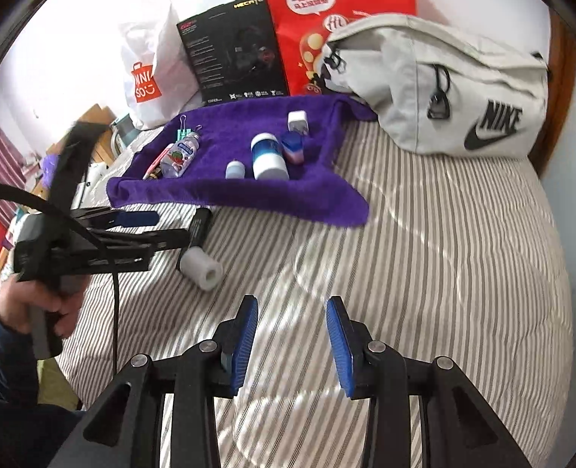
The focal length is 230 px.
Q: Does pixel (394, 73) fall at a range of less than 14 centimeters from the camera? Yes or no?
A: No.
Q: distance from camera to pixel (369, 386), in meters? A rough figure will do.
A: 0.06 meters.
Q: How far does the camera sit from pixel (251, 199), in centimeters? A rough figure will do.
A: 24 centimeters.
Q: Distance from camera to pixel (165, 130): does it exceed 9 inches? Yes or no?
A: Yes.
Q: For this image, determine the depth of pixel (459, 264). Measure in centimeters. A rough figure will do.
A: 17 centimeters.
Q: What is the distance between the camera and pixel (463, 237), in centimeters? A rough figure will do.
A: 18 centimeters.
